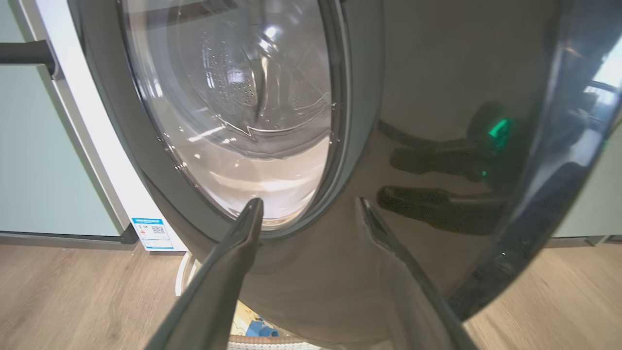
Compared to the surface at (131, 180), how much farther from the lens is the surface at (169, 257)? Reply in plain English.
My estimate is 155 millimetres.
What depth would a depth sensor at the camera report for the surface at (48, 244)? Reply in plain English.
608 millimetres, roughly.
please estimate depth for the surface at (125, 258)
Reply in plain English.
602 millimetres, roughly.
Depth estimate for the surface at (78, 189), please. Reply in plain English.
I'd estimate 459 millimetres.
Depth estimate for the surface at (107, 270), please. Reply in plain English.
It's about 573 millimetres away.
I want to know how far the surface at (532, 294) is from the camera. Reply in plain English.
It's about 606 millimetres away.
distance from the surface at (48, 244) to the surface at (169, 257)? Reply in plain English.
They're about 347 millimetres apart.
